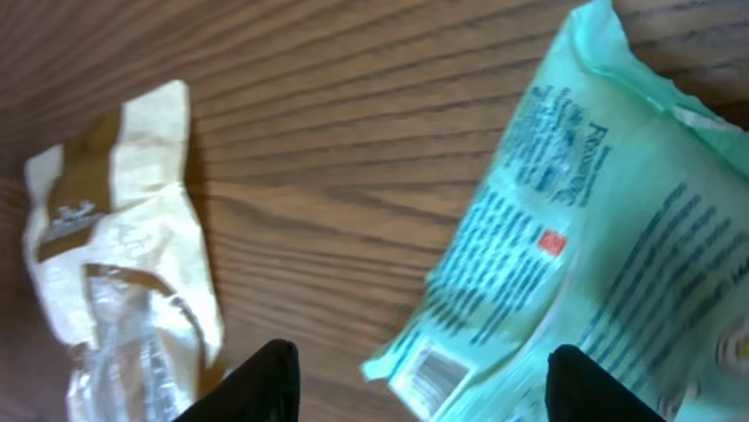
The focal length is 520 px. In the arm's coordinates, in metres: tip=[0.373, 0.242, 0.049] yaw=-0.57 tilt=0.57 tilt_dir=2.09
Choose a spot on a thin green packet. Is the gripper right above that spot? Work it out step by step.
Thin green packet: at (651, 248)
Spot straight below the gripper: (498, 302)
Gap right in the image ≈ 0.033 m
Gap up in the image ≈ 0.020 m
Image right, in the arm's axes = (cos(yaw), sin(yaw)) = (cos(-0.57), sin(-0.57)) = (0.842, -0.540)
Image up, in the arm's axes = (-sin(yaw), cos(yaw)) = (0.540, 0.842)
Move = gap right × image right + gap up × image up = 0.033 × (0.842, -0.540) + 0.020 × (0.540, 0.842) = (0.039, -0.001) m
New position = tip + move = (0.373, 0.242) + (0.039, -0.001) = (0.412, 0.241) m
Distance to move = √(0.039² + (-0.001)²) = 0.039 m
Lined up (within 0.02 m)? 0.039 ≥ 0.02, so no
